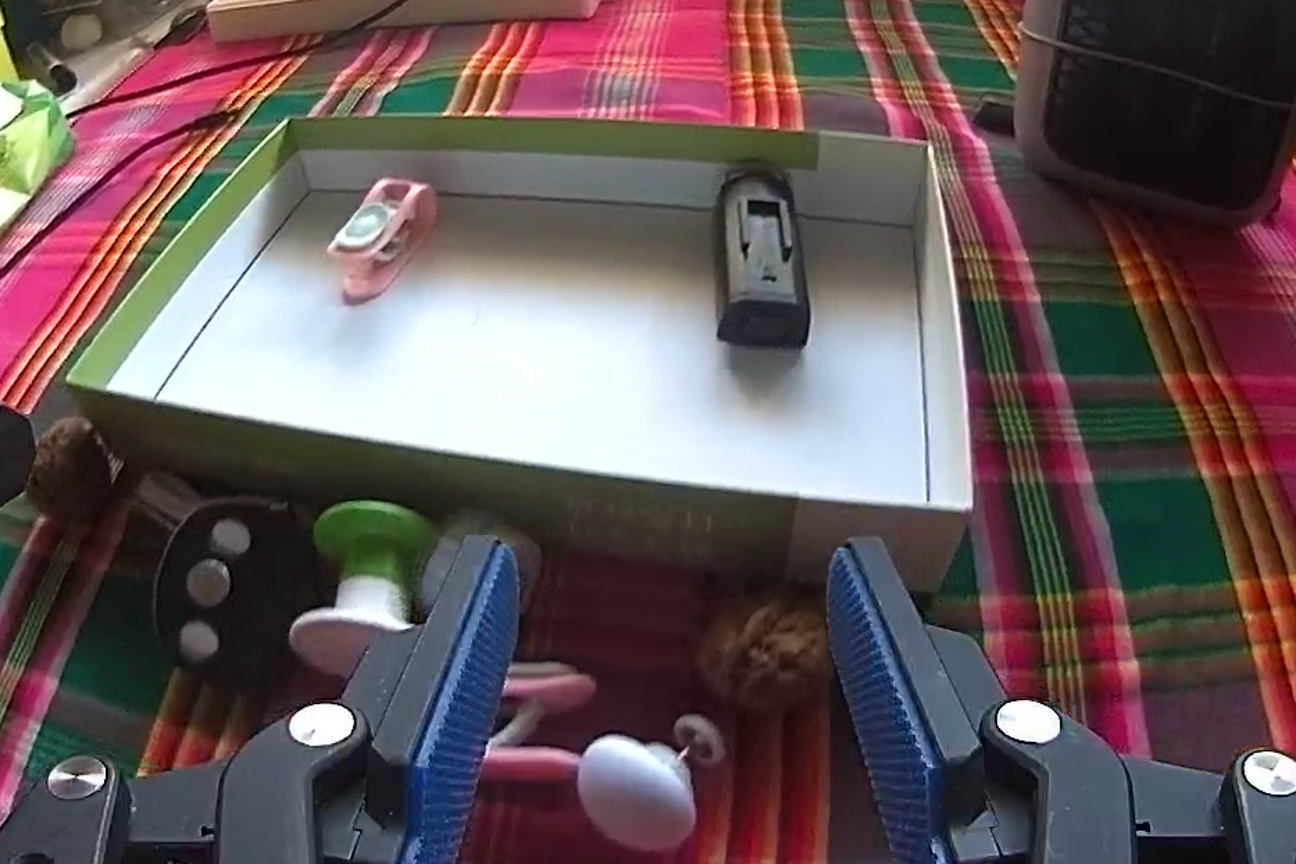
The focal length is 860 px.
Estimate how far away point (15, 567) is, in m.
0.196
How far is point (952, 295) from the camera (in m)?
0.211
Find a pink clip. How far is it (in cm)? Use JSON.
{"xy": [381, 236], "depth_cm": 26.3}
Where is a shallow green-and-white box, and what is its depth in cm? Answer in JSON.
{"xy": [543, 374], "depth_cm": 24.4}
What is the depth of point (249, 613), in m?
0.173
